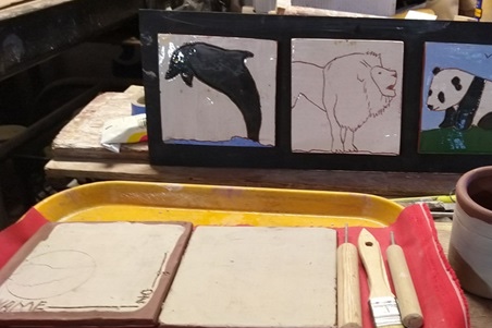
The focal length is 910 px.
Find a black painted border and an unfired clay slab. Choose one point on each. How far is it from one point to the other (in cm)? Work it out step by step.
Black painted border: pixel (283, 88), depth ~ 115.9 cm
Unfired clay slab: pixel (254, 283), depth ~ 93.3 cm
Offset across the image ~ 23.0 cm
Depth offset = 115.9 - 93.3 = 22.6 cm
Distance = sqrt(offset across the image**2 + depth offset**2) = sqrt(23.0**2 + 22.6**2) = 32.2 cm
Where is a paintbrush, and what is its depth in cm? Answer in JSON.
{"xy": [384, 310], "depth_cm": 90.0}
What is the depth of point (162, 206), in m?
1.111
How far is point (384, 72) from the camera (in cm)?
114.7
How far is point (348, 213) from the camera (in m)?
1.089
